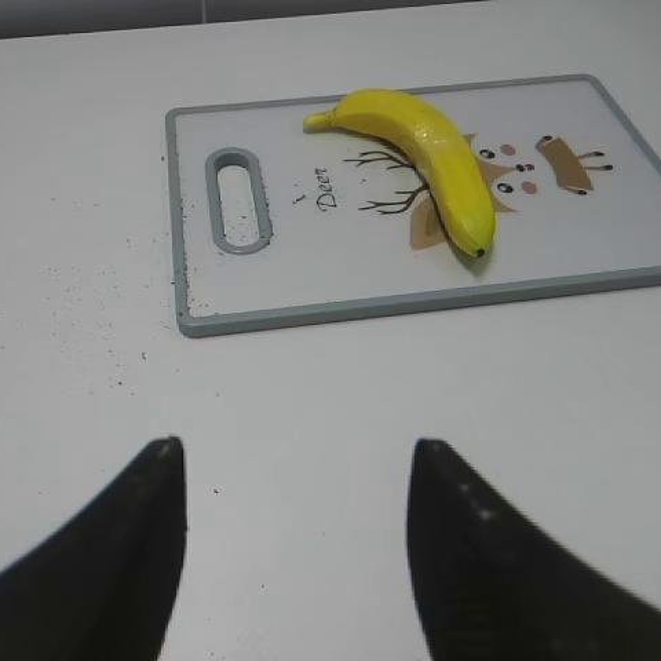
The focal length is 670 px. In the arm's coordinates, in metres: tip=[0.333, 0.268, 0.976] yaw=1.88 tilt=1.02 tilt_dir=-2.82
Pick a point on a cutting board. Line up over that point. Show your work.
Cutting board: at (300, 227)
Going straight down, the gripper lands: below the image
Offset right in the image ≈ 0.005 m
Offset up in the image ≈ 0.283 m
Image right, in the arm's axes = (cos(yaw), sin(yaw)) = (cos(1.88), sin(1.88)) = (-0.304, 0.953)
Image up, in the arm's axes = (-sin(yaw), cos(yaw)) = (-0.953, -0.304)
Move = offset right * image right + offset up * image up = 0.005 * (-0.304, 0.953) + 0.283 * (-0.953, -0.304) = (-0.271, -0.081) m
Target = tip + move = (0.333, 0.268) + (-0.271, -0.081) = (0.062, 0.187) m
Length of the move = sqrt((-0.271)^2 + (-0.081)^2) = 0.283 m
Lined up to begin with (within 0.02 m)? 0.283 >= 0.02, so no
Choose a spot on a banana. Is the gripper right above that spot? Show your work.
Banana: at (393, 116)
Going straight down, the gripper lands: below the image
Offset right in the image ≈ 0.071 m
Offset up in the image ≈ 0.365 m
Image right, in the arm's axes = (cos(yaw), sin(yaw)) = (cos(1.88), sin(1.88)) = (-0.304, 0.953)
Image up, in the arm's axes = (-sin(yaw), cos(yaw)) = (-0.953, -0.304)
Move = offset right * image right + offset up * image up = 0.071 * (-0.304, 0.953) + 0.365 * (-0.953, -0.304) = (-0.369, -0.043) m
Target = tip + move = (0.333, 0.268) + (-0.369, -0.043) = (-0.036, 0.225) m
Length of the move = sqrt((-0.369)^2 + (-0.043)^2) = 0.371 m
Lined up (within 0.02 m)? 0.371 >= 0.02, so no
